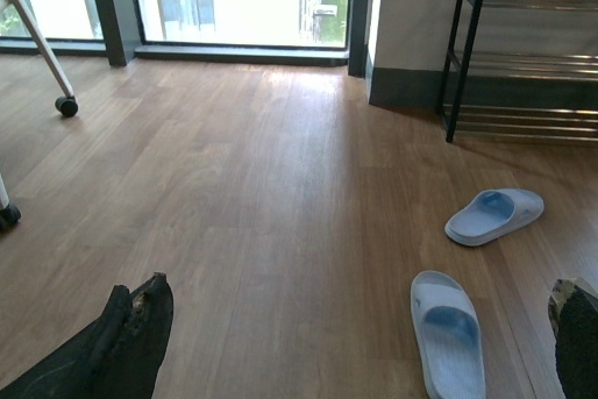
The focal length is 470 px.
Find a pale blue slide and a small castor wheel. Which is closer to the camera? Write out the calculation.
Pale blue slide: pixel (443, 313), depth ≈ 68.4 cm
Small castor wheel: pixel (1, 220), depth ≈ 87.8 cm
Compare the depths: 68.4 < 87.8
Closer to the camera: pale blue slide
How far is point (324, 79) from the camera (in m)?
1.634
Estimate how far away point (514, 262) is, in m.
0.836
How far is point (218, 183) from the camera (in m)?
1.058
